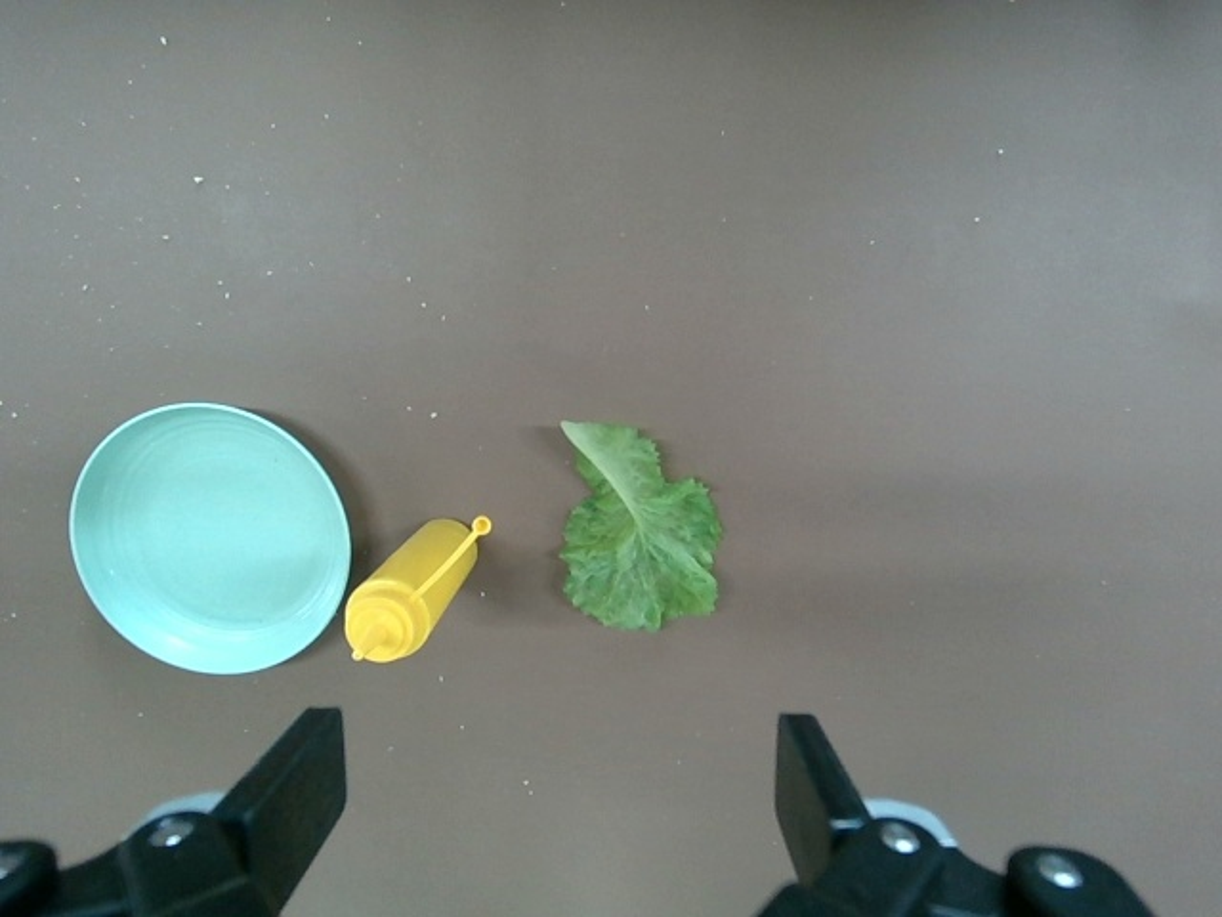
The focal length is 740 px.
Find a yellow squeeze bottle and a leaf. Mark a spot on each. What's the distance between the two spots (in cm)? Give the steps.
Yellow squeeze bottle: pixel (392, 612), depth ~ 39.3 cm
Leaf: pixel (642, 535), depth ~ 52.5 cm
Gap across the image ~ 14.1 cm
Depth gap = 52.5 - 39.3 = 13.2 cm
Total distance = sqrt(gap across the image**2 + depth gap**2) = sqrt(14.1**2 + 13.2**2) = 19.3 cm
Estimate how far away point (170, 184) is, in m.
0.498
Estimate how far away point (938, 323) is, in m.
0.514
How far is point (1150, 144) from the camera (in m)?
0.493
